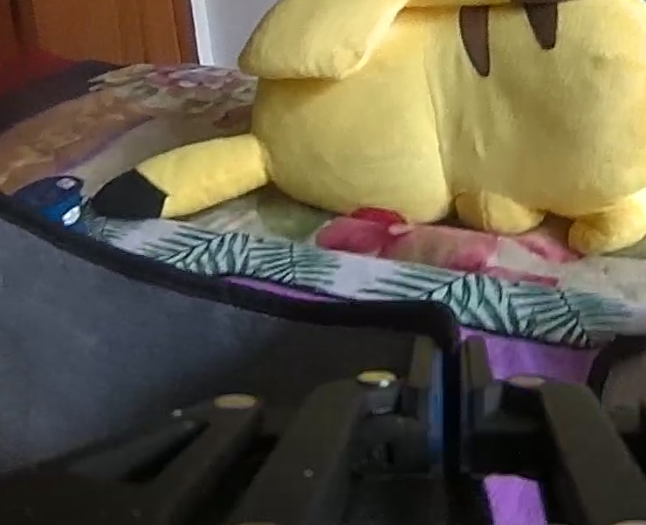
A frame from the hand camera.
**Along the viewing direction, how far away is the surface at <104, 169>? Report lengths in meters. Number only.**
0.685

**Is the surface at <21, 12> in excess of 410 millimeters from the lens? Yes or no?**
Yes.

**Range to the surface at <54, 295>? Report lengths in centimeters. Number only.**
20.3

